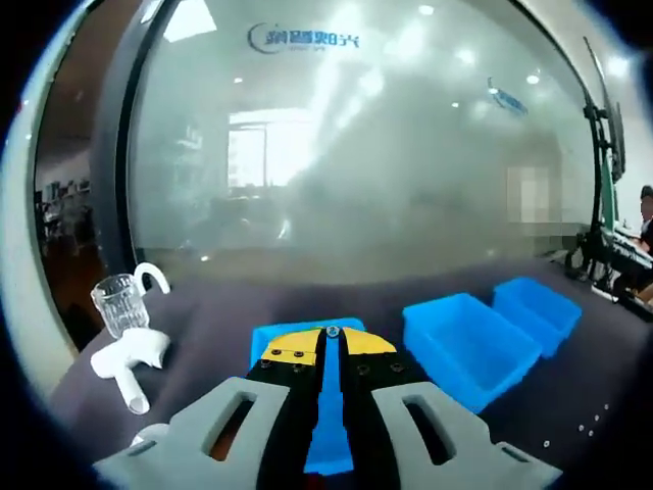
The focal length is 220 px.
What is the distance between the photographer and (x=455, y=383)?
14.1cm

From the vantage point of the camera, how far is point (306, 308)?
341 mm

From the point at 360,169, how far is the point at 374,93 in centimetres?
16.8

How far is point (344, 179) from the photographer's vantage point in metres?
0.40

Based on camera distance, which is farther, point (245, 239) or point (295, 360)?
point (245, 239)

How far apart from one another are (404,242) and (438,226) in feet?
0.31

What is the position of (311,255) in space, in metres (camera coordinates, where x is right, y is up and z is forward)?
(-0.041, -0.041, 0.427)

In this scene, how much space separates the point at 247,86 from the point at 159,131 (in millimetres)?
209

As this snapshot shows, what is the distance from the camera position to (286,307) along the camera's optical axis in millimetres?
340

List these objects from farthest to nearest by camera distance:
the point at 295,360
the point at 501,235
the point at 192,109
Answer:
1. the point at 501,235
2. the point at 192,109
3. the point at 295,360

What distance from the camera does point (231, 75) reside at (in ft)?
1.00

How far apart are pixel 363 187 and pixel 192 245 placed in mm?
368

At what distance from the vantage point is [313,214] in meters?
0.41

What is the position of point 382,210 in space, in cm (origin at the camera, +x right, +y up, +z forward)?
(10.0, 4.9, 42.7)

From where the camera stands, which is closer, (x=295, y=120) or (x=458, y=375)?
(x=458, y=375)

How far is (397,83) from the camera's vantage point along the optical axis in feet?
1.19

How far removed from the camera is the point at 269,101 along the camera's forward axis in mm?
337

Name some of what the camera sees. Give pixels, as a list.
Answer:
- small nut [333, 332]
